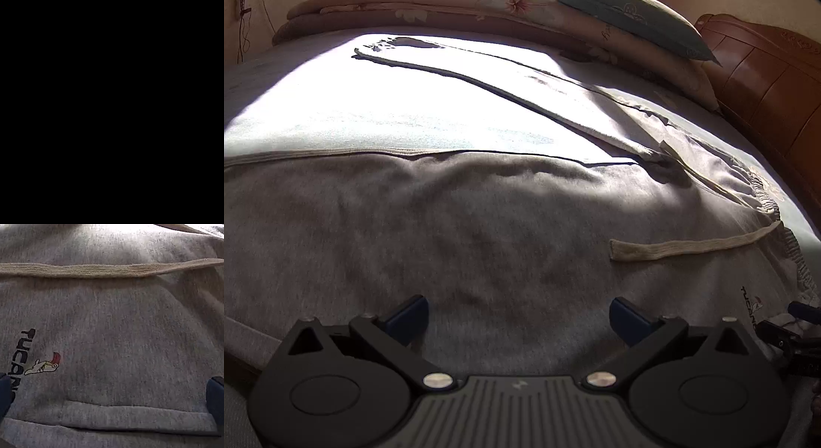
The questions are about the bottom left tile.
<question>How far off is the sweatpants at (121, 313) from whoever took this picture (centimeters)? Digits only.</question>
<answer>18.8</answer>
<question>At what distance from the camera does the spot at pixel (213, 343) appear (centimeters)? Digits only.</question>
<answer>17.9</answer>
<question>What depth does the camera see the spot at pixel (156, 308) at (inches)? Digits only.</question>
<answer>7.6</answer>
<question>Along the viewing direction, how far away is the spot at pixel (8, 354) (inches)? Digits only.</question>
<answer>6.4</answer>
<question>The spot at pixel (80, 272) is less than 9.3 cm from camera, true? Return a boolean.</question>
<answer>false</answer>
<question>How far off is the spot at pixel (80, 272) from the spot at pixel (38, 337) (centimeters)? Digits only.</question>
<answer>6.0</answer>
